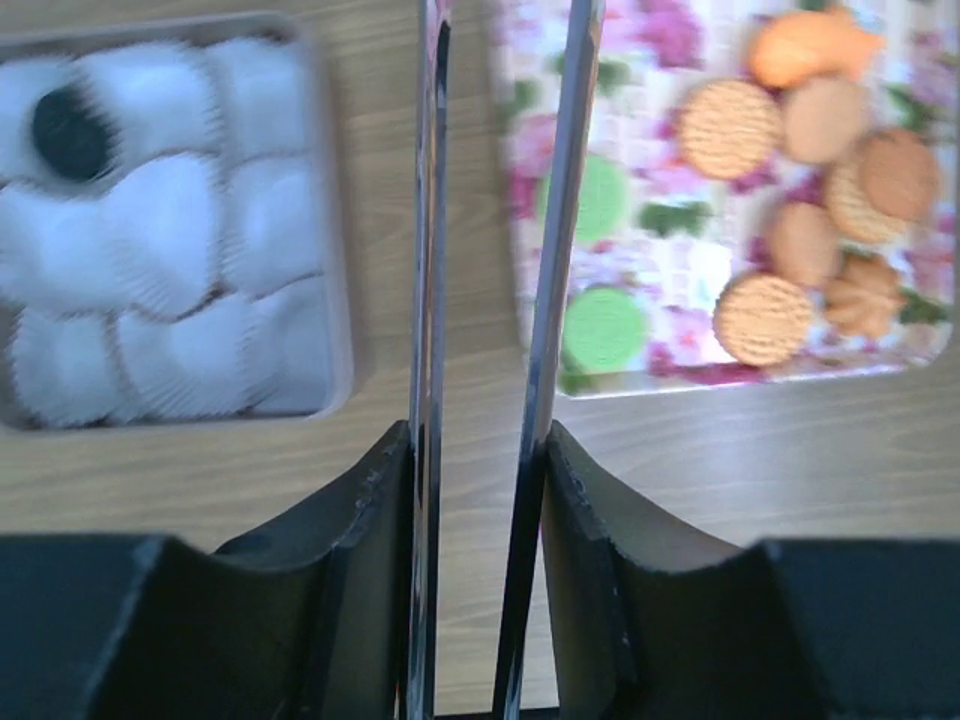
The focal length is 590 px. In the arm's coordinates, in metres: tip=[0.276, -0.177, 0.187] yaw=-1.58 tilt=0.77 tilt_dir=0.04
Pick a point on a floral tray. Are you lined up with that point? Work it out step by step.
Floral tray: pixel (665, 233)
Where the gripper would land if it went straight down: (497, 360)
Error right in the image ≈ 0.089 m
Error up in the image ≈ 0.068 m
Image right, in the arm's axes = (cos(yaw), sin(yaw)) = (cos(-1.58), sin(-1.58)) = (-0.009, -1.000)
Image up, in the arm's axes = (-sin(yaw), cos(yaw)) = (1.000, -0.009)
Move = error right × image right + error up × image up = 0.089 × (-0.009, -1.000) + 0.068 × (1.000, -0.009) = (0.067, -0.090) m
Goal = tip + move = (0.276, -0.177) + (0.067, -0.090) = (0.343, -0.267) m
Distance to move = √(0.067² + (-0.090)²) = 0.112 m
Lined up (within 0.02 m)? 0.112 ≥ 0.02, so no
